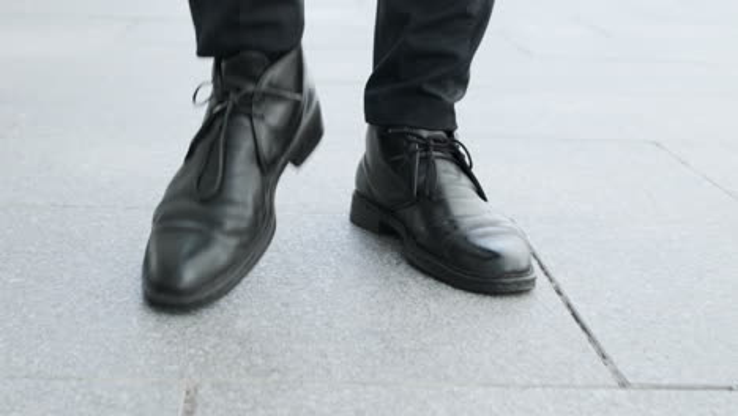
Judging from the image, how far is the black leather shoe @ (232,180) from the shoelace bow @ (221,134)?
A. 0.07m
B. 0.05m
B
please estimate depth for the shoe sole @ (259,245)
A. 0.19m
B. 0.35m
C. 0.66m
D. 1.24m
D
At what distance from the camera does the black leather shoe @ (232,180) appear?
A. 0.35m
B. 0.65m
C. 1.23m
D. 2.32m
C
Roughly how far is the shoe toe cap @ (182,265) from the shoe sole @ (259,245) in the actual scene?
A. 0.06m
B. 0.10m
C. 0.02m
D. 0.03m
B
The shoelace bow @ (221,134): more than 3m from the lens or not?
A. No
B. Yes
A
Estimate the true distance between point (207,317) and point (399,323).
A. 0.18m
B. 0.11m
A
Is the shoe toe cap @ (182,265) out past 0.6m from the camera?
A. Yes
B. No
A
